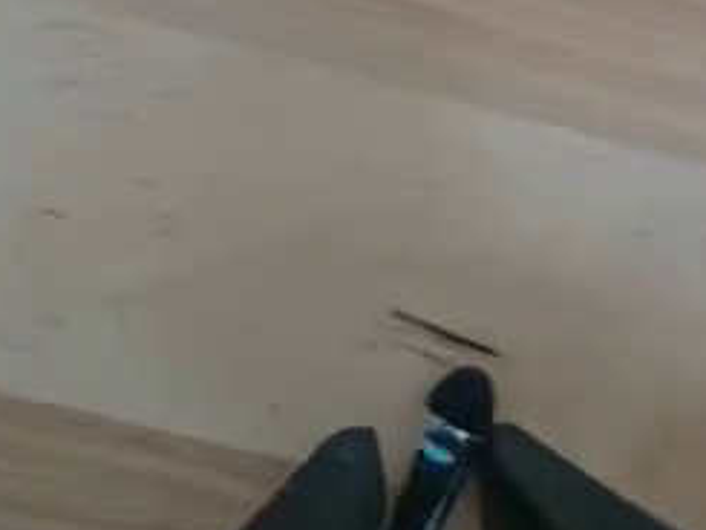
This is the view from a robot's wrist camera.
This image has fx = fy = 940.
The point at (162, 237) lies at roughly 0.107 m from the camera.
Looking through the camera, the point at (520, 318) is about 0.110 m away.
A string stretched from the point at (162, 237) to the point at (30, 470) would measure 0.033 m.
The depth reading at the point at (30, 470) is 0.112 m.
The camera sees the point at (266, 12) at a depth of 0.103 m.
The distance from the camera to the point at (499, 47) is 0.104 m.
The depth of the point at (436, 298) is 0.109 m.
